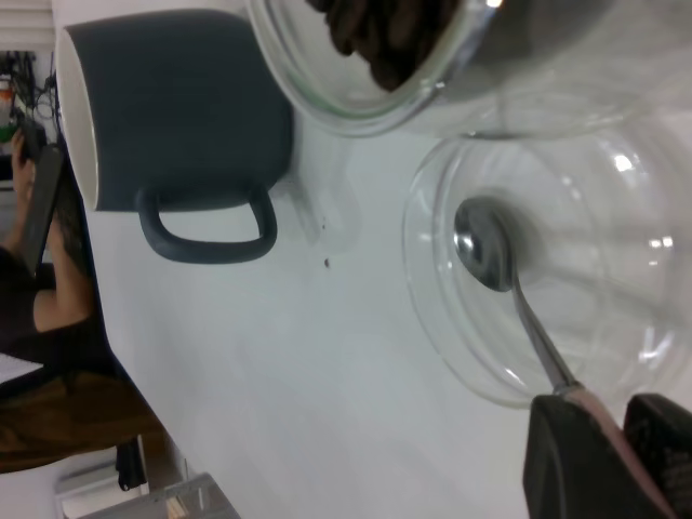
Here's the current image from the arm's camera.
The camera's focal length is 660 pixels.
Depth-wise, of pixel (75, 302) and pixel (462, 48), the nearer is pixel (462, 48).
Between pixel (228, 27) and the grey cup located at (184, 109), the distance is 49 mm.
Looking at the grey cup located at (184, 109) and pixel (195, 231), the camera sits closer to the grey cup located at (184, 109).
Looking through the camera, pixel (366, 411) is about 300 mm away.
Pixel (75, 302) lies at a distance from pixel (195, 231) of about 1390 mm.
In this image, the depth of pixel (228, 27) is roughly 292 mm.
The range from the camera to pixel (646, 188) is 157 mm.
